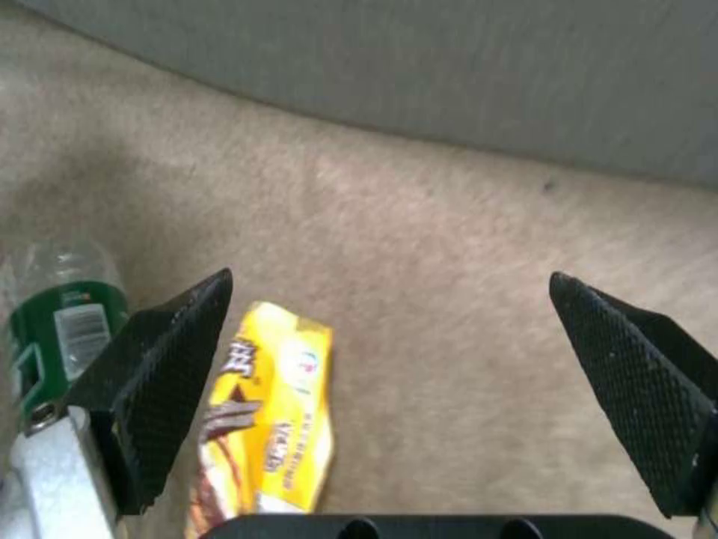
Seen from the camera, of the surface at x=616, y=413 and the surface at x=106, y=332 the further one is the surface at x=106, y=332.
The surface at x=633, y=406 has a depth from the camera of 9 cm.
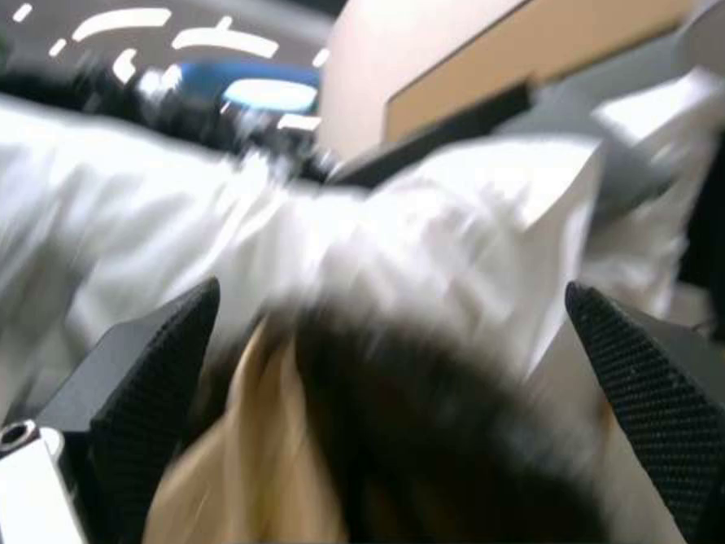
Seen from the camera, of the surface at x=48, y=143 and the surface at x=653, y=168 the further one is the surface at x=653, y=168.
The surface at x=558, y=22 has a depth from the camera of 110 cm.
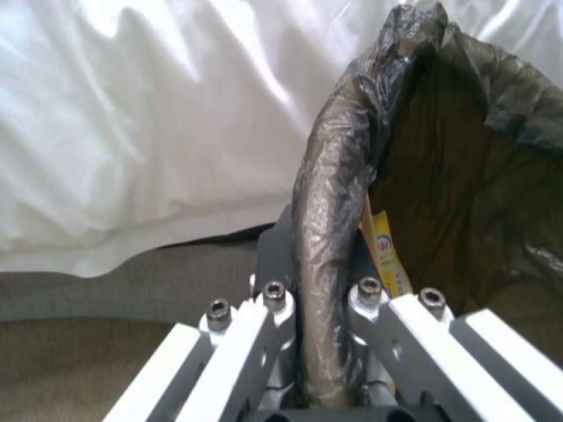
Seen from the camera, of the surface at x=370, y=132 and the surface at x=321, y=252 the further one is the surface at x=370, y=132.
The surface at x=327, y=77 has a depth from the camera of 28 cm.
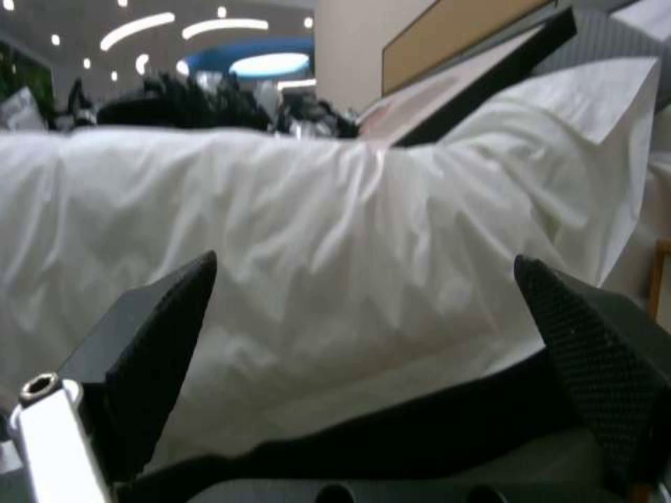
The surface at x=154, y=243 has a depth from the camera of 35 cm.
